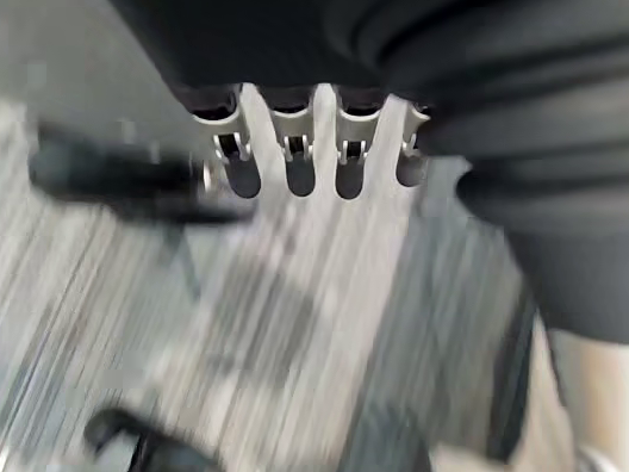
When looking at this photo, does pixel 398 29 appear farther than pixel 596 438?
No

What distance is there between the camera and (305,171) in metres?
0.170

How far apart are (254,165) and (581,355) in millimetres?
132

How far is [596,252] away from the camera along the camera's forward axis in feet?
0.195

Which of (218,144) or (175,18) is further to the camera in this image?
(218,144)

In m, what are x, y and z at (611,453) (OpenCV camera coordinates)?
(0.070, 0.051, 0.084)

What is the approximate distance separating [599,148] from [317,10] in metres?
0.050

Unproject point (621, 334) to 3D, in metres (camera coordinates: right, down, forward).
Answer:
(0.057, 0.018, 0.065)

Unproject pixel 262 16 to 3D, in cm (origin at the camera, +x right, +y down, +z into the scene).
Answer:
(-1.0, -4.1, 6.7)

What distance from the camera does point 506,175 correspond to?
60mm

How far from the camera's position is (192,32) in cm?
7.4

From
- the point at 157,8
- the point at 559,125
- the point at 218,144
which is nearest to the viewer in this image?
the point at 559,125

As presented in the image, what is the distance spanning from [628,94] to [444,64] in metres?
0.024

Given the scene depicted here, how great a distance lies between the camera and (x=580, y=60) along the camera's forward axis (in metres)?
0.045

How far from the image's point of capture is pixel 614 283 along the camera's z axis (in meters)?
0.061

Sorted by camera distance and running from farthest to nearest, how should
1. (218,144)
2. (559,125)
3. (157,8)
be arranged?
1. (218,144)
2. (157,8)
3. (559,125)

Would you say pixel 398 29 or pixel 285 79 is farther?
pixel 285 79

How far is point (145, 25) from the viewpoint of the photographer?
7.4 centimetres

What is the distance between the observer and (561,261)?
0.064 meters

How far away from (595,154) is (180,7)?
0.244 feet

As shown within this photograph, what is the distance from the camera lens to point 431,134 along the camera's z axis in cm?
6.5
